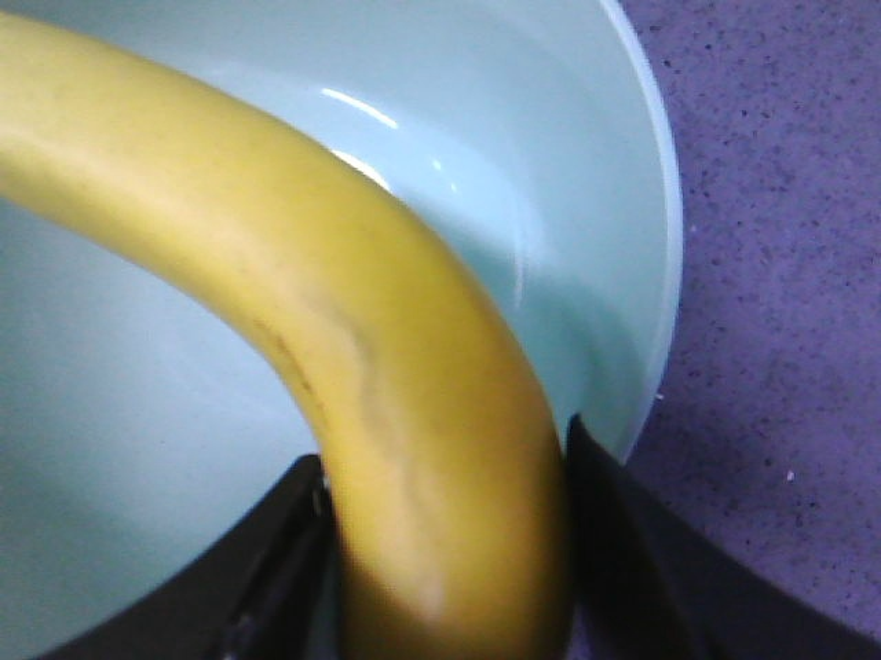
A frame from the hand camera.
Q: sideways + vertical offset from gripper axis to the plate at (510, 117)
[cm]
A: 1.7cm to the right / 5.5cm up
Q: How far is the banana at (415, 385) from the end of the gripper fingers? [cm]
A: 2.8cm
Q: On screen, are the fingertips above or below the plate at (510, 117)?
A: below
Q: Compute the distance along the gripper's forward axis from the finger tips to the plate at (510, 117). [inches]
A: 4.0in
